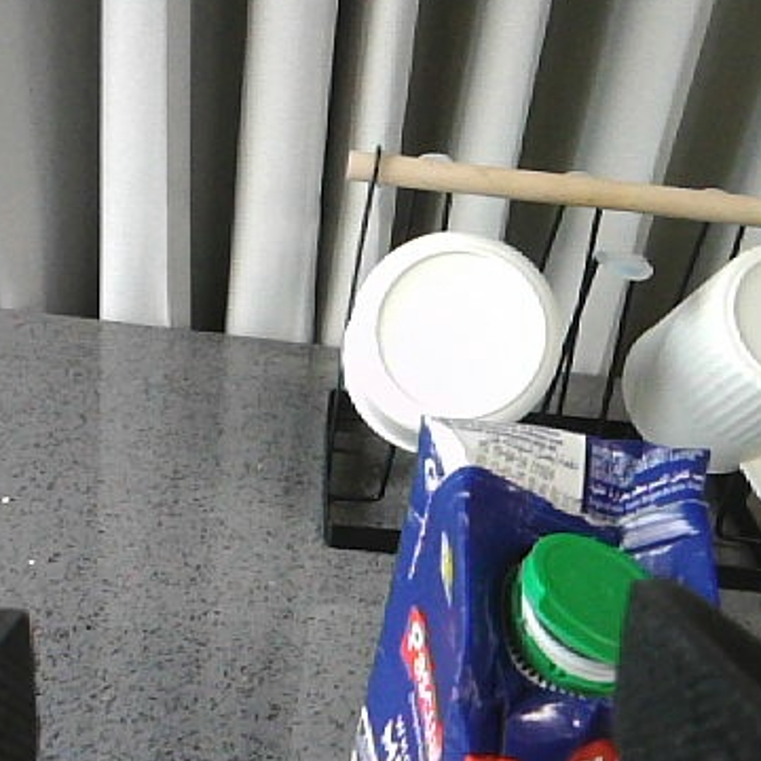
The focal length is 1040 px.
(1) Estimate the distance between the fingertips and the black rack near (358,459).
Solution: approx. 44.5 centimetres
